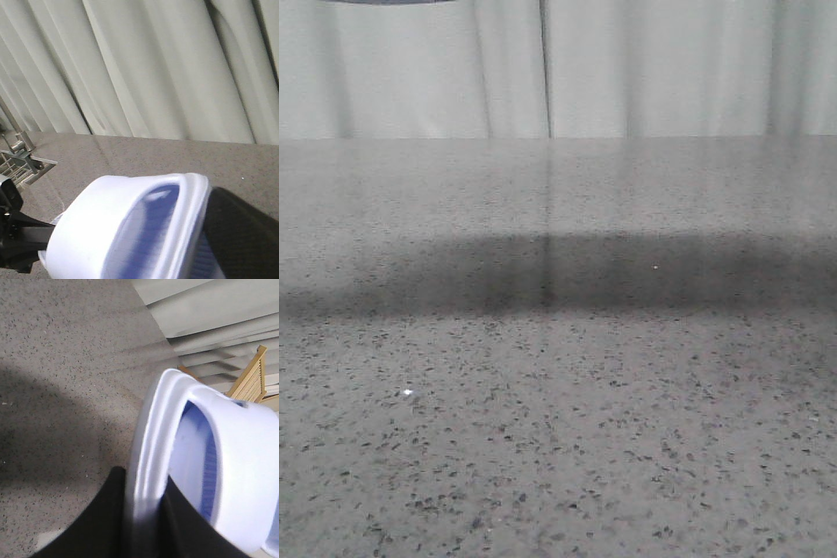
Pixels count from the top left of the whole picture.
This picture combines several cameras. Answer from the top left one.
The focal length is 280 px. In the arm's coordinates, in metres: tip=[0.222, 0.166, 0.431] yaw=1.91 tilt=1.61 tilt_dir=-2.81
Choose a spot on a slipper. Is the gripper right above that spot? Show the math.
Slipper: at (90, 244)
Going straight down, the gripper lands at: (125, 252)
Offset right in the picture ≈ -0.017 m
Offset up in the picture ≈ 0.012 m
Picture right, in the arm's axes = (cos(yaw), sin(yaw)) = (cos(1.91), sin(1.91)) = (-0.333, 0.943)
Picture up, in the arm's axes = (-sin(yaw), cos(yaw)) = (-0.943, -0.333)
Move = offset right × picture right + offset up × picture up = -0.017 × (-0.333, 0.943) + 0.012 × (-0.943, -0.333) = (-0.006, -0.020) m
New position = tip + move = (0.222, 0.166) + (-0.006, -0.020) = (0.216, 0.146) m
Distance to move = √((-0.006)² + (-0.020)²) = 0.021 m
Lined up (within 0.02 m)? 0.021 ≥ 0.02, so no
